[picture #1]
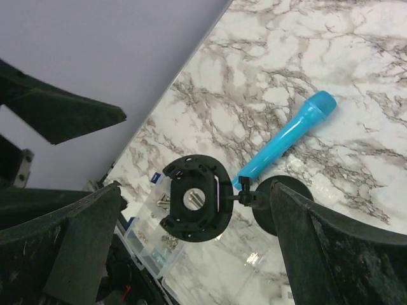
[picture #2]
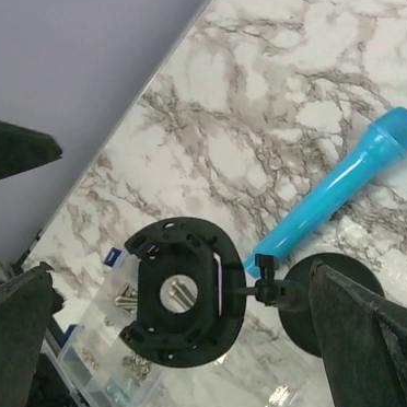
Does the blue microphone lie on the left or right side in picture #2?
right
